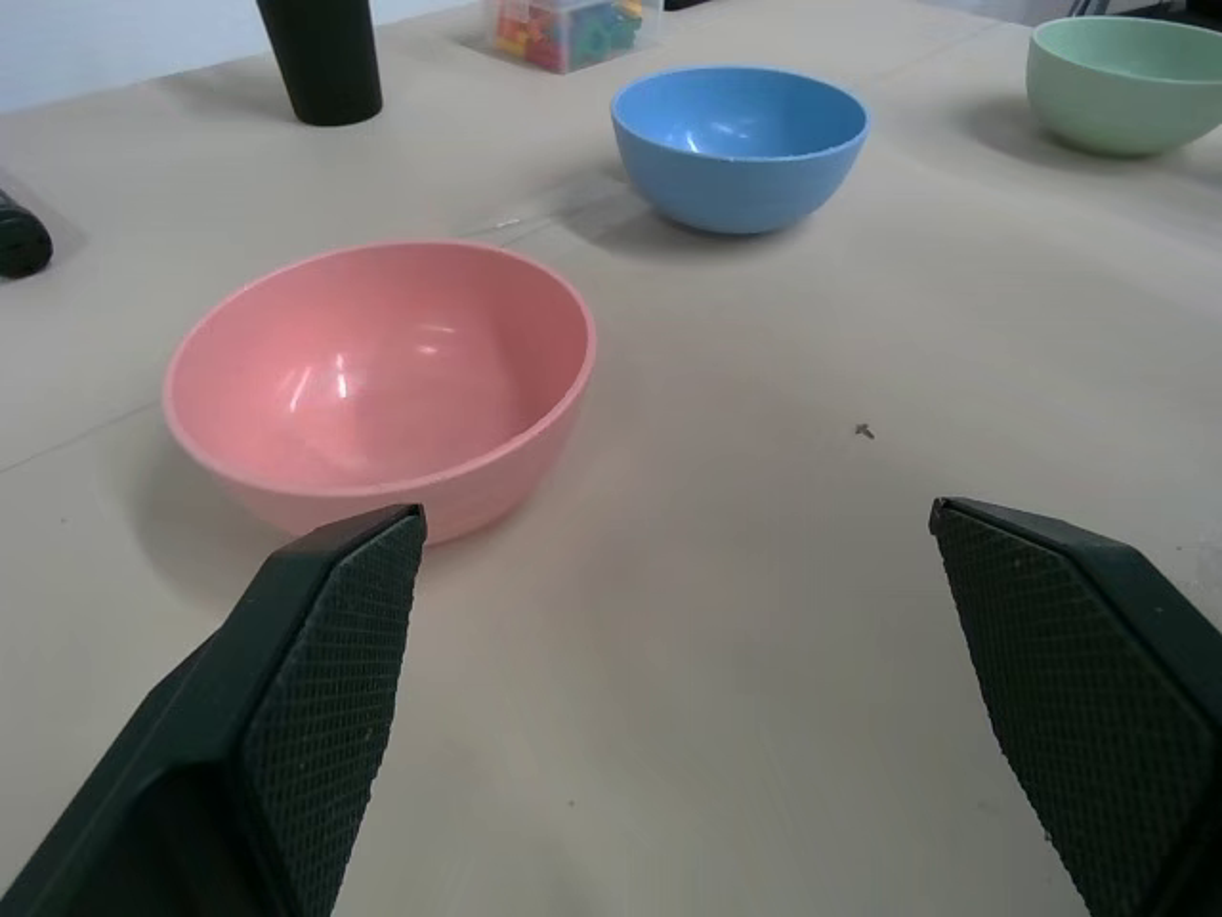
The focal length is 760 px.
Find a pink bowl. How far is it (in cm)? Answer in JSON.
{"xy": [371, 377], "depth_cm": 30.2}
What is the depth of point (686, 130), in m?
0.43
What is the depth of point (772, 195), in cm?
35.7
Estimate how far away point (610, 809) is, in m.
0.19
